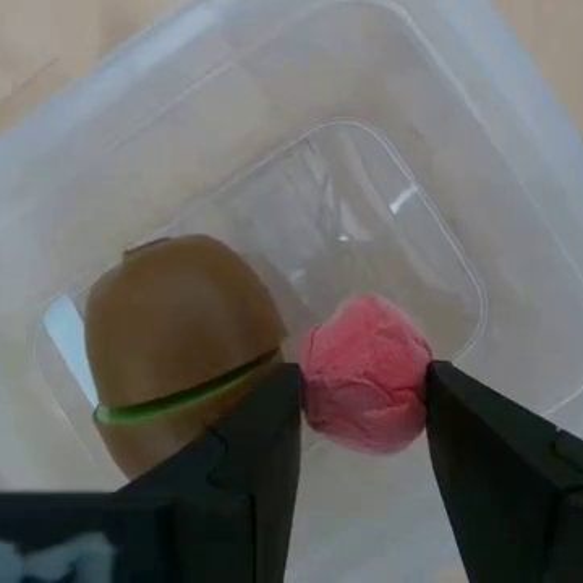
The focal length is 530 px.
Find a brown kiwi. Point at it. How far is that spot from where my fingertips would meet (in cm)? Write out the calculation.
Where the fingertips would meet: at (363, 384), depth ≈ 10.9 cm
Brown kiwi: at (185, 323), depth ≈ 11.1 cm
Ahead = object depth - fingertip depth = 11.1 - 10.9 = 0.2 cm
Right of the fingertips ≈ -3.7 cm
Down from the fingertips ≈ -1.3 cm
Total distance = √(ahead² + right² + down²) = √(0.2² + (-3.7)² + (-1.3)²) = 3.9 cm
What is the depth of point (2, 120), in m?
0.163
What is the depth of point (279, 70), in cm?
15.4
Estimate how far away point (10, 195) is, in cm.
16.3
